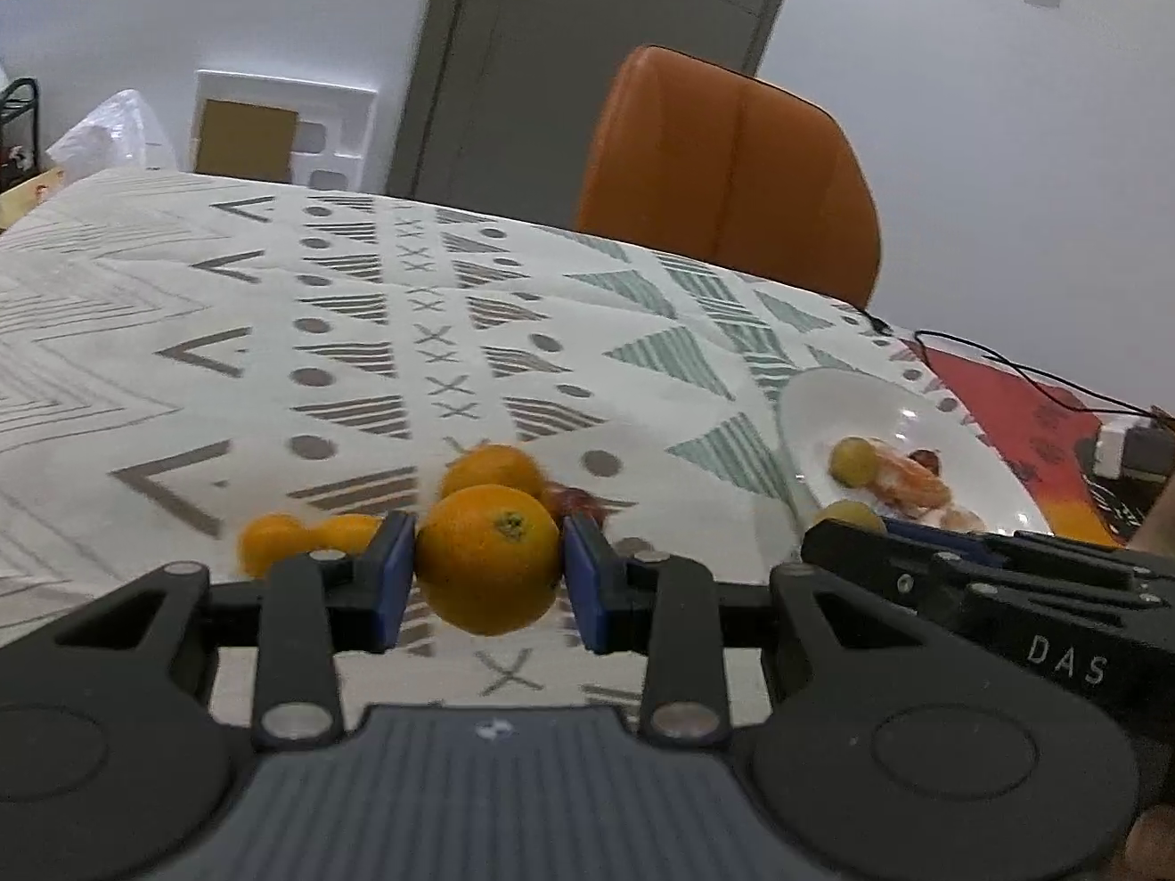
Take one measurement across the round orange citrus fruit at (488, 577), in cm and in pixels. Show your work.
Actual span ≈ 3.3 cm
Edge pixels: (488, 484), (488, 636)
Apparent span = 636 - 484 = 152 px
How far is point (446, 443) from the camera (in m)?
0.268
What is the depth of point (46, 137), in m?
1.410
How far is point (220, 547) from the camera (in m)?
0.204
